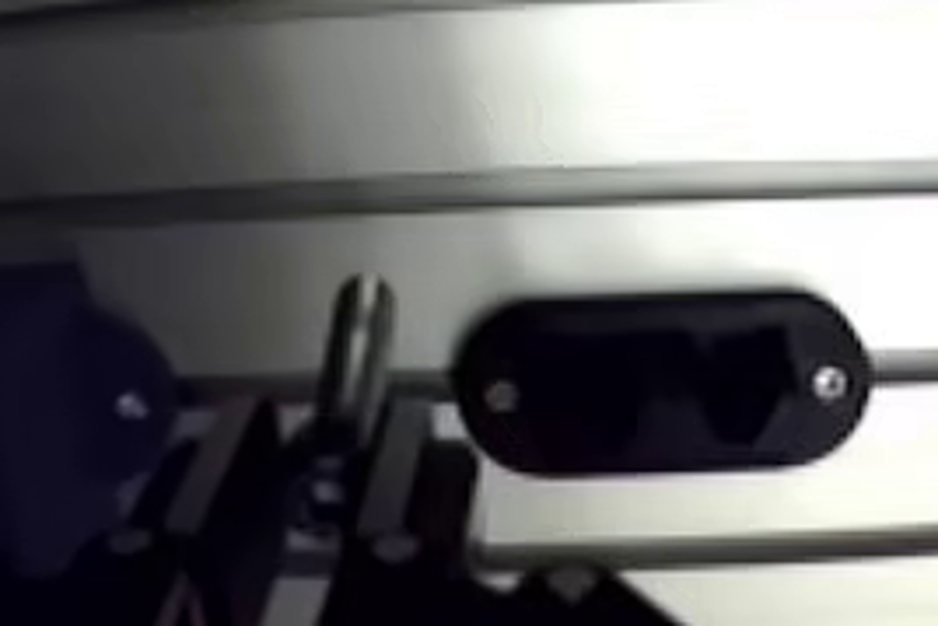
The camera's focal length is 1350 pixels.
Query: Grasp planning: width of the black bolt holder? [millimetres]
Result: 44
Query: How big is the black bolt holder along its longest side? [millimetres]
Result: 104
